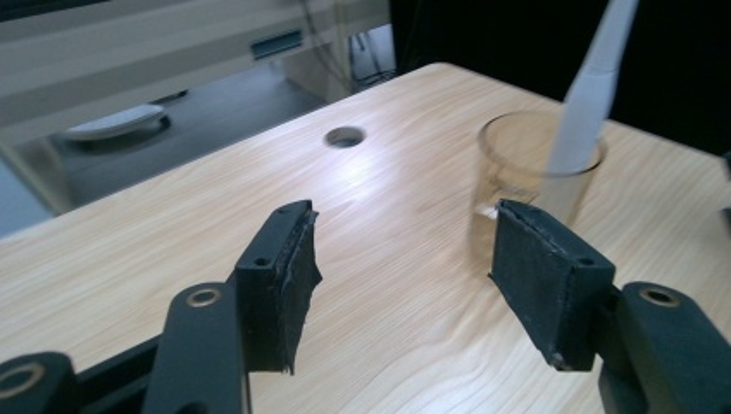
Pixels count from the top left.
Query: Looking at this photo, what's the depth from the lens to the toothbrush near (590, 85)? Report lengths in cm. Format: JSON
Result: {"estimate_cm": 20.4}
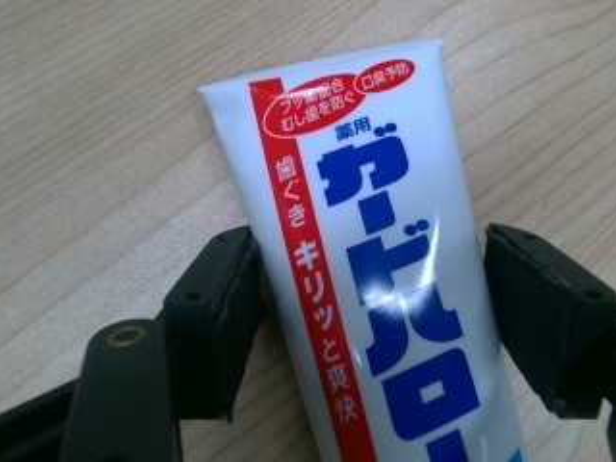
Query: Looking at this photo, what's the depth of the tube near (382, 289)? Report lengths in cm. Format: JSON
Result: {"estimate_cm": 8.3}
